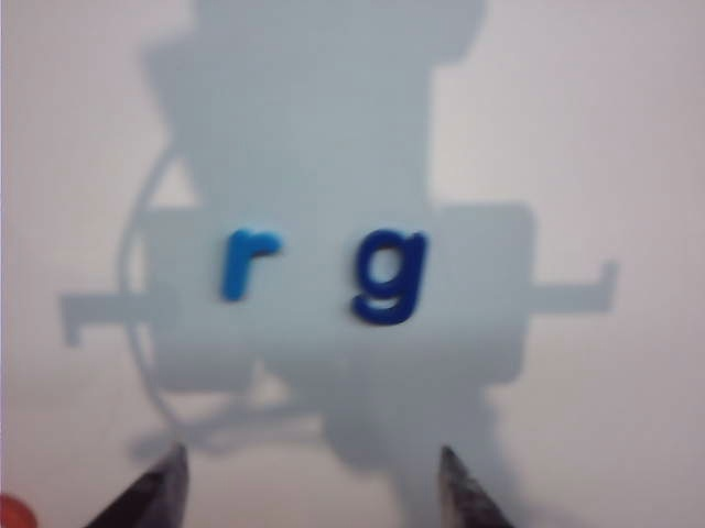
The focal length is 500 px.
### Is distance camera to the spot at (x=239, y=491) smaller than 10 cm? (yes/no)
No.

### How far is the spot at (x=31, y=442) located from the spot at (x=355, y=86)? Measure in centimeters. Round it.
17 cm.

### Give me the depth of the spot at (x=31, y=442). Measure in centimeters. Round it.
18 cm.

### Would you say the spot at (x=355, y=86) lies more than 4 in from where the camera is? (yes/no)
Yes.

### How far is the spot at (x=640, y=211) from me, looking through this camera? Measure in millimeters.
174 mm.

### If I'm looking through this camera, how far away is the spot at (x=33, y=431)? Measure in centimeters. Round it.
18 cm.

